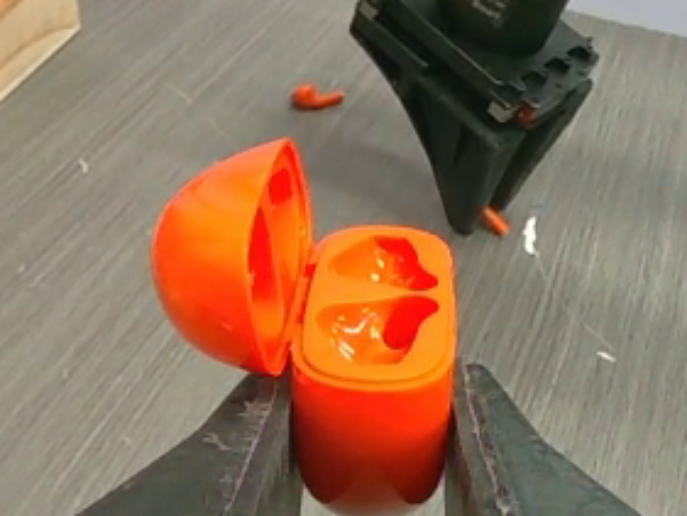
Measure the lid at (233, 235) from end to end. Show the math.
True size ~ 2.8 cm
Edge pixels: (208, 353), (252, 150)
Size in pixels = sqrt((252 - 208)**2 + (353 - 150)**2) = 208 px
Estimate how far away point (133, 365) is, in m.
0.417
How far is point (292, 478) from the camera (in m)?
0.123
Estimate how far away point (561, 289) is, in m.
0.475
